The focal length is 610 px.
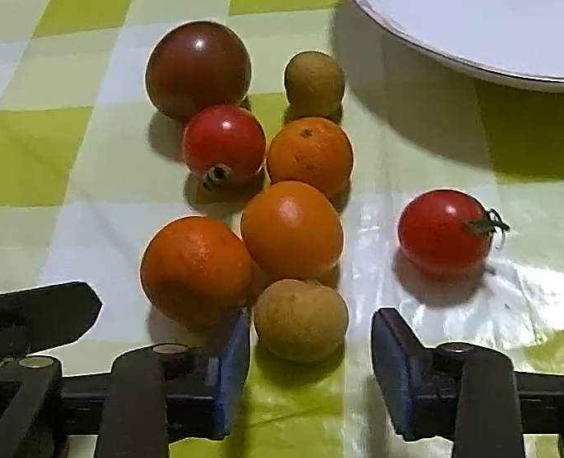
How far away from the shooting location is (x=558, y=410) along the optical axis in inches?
3.43

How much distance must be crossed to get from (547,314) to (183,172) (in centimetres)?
14.2

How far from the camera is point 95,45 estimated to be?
291 mm

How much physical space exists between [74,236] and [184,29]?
0.298ft

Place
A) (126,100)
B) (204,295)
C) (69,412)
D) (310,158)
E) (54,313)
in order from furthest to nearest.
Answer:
(126,100) → (310,158) → (204,295) → (54,313) → (69,412)

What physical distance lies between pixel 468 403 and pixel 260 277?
118 mm

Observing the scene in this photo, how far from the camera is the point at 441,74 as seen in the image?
9.67 inches

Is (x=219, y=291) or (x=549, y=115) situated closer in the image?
(x=219, y=291)

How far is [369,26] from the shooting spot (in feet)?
0.884

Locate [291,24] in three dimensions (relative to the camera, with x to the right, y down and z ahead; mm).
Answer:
(4, -96, 279)

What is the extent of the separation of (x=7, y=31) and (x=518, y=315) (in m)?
0.297

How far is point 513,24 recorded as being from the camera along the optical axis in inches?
9.62

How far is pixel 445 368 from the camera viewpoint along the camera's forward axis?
0.102 meters

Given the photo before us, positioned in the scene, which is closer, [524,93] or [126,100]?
[524,93]

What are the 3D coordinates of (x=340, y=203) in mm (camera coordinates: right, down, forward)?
(21, -9, 217)

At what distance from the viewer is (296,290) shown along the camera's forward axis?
0.571ft

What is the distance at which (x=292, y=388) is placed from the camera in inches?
7.10

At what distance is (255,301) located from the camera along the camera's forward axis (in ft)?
0.640

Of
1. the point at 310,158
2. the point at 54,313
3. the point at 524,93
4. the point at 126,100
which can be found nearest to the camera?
the point at 54,313

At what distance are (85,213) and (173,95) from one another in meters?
0.057

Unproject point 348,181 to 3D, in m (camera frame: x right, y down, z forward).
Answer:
(0.023, -0.016, 0.212)

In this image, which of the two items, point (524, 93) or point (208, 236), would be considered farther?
point (524, 93)

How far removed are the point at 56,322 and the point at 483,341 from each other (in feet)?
0.402
